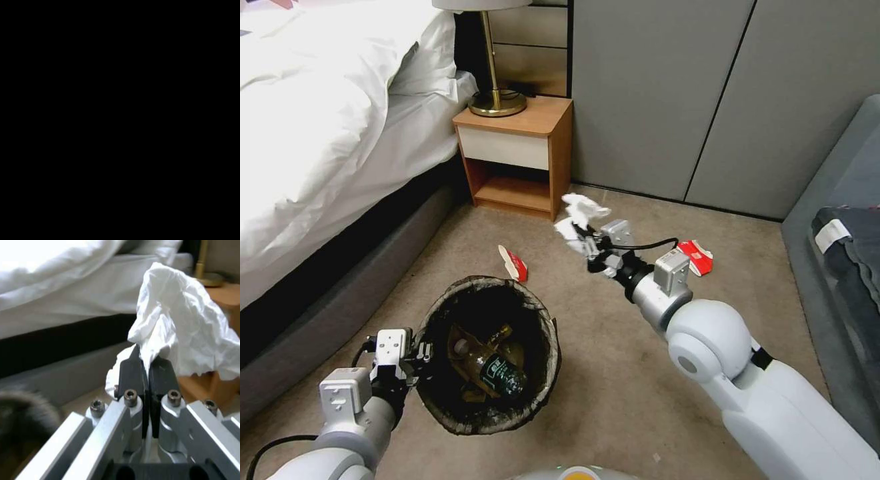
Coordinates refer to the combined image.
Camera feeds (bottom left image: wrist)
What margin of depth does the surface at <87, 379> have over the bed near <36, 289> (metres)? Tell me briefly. Just about 0.268 m.
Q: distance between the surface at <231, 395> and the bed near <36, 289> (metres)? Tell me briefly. Close to 0.949 m.
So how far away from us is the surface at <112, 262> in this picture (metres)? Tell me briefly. Around 0.713 m.
